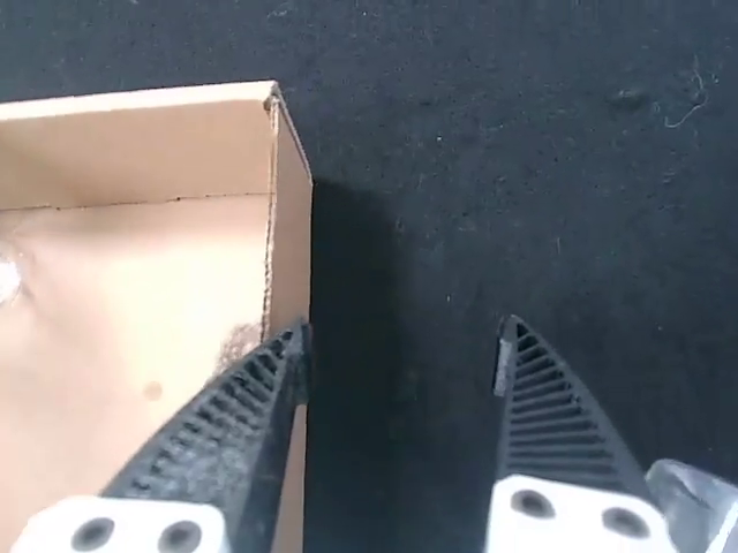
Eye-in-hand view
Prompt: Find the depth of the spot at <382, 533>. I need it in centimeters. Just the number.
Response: 14.7

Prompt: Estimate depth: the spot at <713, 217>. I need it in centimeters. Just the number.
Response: 16.0

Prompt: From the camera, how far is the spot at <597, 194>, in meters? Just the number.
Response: 0.169

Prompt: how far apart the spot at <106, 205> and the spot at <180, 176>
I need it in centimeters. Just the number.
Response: 4.2

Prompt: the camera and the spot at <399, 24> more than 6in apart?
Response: yes

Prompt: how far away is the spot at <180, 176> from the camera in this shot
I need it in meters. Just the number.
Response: 0.181

